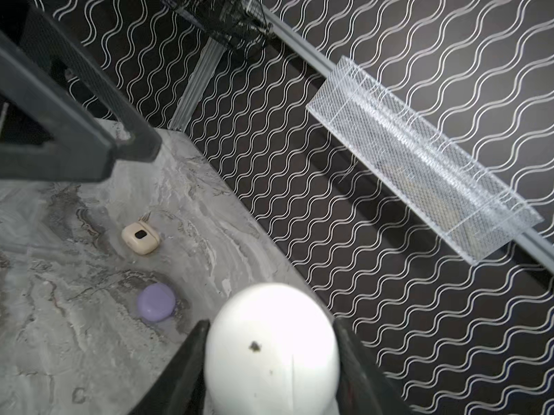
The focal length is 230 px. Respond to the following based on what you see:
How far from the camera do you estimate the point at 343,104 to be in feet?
1.395

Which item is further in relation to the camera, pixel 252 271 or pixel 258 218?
pixel 258 218

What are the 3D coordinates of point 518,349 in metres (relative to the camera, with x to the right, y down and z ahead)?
(0.475, 0.262, 0.479)

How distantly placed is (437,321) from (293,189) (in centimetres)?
43.9

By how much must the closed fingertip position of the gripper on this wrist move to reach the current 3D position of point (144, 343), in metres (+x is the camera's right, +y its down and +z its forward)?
(-0.163, 0.113, 0.197)

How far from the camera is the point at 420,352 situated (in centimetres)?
55.5

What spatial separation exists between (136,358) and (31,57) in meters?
0.295

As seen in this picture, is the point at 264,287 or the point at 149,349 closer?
the point at 264,287

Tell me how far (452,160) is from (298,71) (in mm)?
404

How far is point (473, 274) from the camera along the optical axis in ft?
1.631

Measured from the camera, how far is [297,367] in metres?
0.075

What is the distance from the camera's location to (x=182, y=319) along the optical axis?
13.51 inches

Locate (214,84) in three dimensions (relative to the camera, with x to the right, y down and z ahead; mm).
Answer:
(-197, -359, 711)

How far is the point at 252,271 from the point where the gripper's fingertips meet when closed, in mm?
422

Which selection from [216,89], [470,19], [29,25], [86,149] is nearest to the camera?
[86,149]

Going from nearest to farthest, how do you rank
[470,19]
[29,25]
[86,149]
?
[86,149]
[29,25]
[470,19]

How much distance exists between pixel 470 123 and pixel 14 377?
0.740 m

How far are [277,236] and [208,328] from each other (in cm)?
59.1

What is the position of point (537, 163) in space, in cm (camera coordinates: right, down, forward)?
(47.4, -7.5, 43.6)

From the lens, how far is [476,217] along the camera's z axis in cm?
36.6

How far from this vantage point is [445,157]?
0.410 meters

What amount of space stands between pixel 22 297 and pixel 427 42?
0.753m

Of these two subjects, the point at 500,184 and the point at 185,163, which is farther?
the point at 185,163

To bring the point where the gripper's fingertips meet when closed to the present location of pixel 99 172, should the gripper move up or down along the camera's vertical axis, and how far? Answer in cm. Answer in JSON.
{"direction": "up", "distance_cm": 5.9}

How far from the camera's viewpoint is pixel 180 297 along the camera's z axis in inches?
14.32

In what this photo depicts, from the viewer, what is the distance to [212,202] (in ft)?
1.913

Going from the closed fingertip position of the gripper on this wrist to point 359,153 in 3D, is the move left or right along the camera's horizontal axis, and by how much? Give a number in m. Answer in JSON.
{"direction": "right", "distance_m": 0.154}
